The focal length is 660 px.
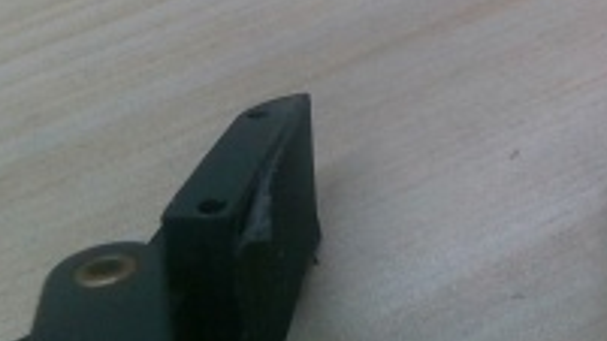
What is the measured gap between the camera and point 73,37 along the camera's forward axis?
5.54 inches

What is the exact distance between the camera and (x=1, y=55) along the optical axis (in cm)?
14.1

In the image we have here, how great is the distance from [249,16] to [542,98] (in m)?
0.062

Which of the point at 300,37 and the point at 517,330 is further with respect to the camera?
the point at 300,37

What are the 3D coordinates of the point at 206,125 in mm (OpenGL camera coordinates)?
(-18, 9, -127)

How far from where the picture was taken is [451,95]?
122 millimetres

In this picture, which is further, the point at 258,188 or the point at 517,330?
the point at 517,330

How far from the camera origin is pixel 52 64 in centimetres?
13.8

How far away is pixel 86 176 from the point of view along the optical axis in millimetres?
126

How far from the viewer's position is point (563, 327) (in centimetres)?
10.2

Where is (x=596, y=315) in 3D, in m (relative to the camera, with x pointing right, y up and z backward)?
(0.047, -0.023, -0.101)

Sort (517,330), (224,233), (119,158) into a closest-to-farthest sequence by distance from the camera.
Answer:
(224,233) < (517,330) < (119,158)

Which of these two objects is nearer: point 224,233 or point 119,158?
point 224,233

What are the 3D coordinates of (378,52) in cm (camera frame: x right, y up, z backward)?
(1.5, 2.3, -12.9)

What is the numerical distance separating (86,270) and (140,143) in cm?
5.8

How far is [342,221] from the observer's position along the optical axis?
0.115m

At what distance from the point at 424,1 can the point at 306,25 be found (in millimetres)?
25

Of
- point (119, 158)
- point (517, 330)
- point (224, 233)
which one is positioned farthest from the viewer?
point (119, 158)

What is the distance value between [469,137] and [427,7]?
0.103ft

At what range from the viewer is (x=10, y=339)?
11.5 centimetres

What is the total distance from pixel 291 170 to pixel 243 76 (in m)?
0.050

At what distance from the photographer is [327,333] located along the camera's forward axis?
107mm
